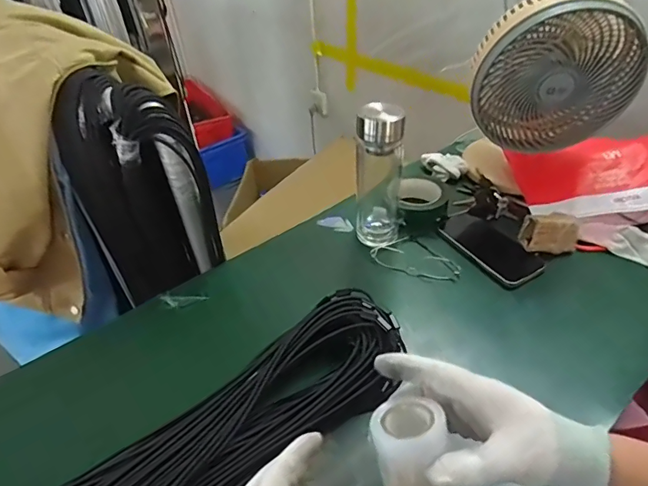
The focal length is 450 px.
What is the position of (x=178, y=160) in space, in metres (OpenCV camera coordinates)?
(-0.174, -0.099, 0.551)

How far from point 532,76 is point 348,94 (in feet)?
3.298

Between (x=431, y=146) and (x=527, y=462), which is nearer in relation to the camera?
(x=527, y=462)

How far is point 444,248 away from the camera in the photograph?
0.652 m

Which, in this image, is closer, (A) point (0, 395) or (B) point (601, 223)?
(A) point (0, 395)

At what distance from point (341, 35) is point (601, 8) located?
1067mm

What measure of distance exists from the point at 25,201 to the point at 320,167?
3.686 feet

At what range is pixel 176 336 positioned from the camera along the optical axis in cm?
66.9

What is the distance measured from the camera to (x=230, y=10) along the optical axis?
5.988 ft

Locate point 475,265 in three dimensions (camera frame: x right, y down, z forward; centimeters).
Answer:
(21.3, 3.2, 62.1)

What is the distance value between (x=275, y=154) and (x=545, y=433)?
6.280ft

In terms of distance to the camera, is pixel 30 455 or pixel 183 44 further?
pixel 183 44

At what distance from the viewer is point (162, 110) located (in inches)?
21.16

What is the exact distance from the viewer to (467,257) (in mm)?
632

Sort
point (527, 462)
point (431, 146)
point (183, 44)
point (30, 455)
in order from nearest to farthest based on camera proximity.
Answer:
1. point (527, 462)
2. point (30, 455)
3. point (431, 146)
4. point (183, 44)

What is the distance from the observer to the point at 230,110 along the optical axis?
84.74 inches

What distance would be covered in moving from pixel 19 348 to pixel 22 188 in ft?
1.378

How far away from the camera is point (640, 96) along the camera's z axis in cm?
95.7

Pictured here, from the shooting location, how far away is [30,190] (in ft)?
1.878

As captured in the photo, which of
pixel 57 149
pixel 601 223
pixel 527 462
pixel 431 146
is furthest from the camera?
pixel 431 146

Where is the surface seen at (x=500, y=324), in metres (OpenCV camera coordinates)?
(0.225, 0.104, 0.560)

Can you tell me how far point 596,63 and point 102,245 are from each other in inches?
29.43

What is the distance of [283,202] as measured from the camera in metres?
1.641
